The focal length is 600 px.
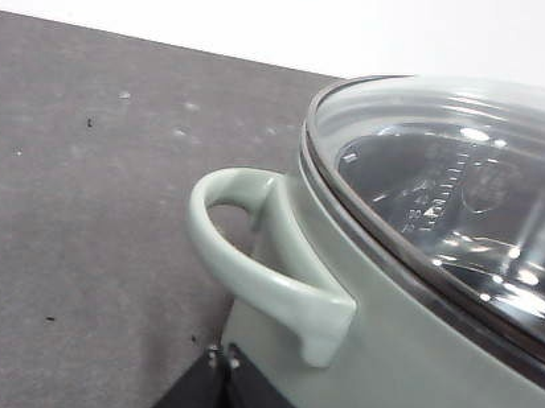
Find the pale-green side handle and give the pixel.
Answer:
(257,260)

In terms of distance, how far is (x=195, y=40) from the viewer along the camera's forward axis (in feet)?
2.509

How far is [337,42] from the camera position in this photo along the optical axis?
0.800 metres

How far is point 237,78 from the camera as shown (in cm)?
70.3

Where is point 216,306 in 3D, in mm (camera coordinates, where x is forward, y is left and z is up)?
(331, 31, -58)

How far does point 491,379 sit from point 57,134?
40.2 cm

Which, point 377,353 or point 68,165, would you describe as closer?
point 377,353

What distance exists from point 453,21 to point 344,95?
2.023 ft

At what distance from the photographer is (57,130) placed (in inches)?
18.50

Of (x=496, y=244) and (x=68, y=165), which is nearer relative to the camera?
(x=496, y=244)

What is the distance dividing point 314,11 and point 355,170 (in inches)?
22.01

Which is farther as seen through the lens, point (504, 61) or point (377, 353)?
point (504, 61)

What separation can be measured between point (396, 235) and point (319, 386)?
51 mm

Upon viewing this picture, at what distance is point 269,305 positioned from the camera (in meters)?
0.159

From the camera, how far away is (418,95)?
0.285 m

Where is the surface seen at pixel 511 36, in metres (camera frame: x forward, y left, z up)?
(0.836, -0.310, 0.219)

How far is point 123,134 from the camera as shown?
0.495m

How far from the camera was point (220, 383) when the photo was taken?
0.107 m
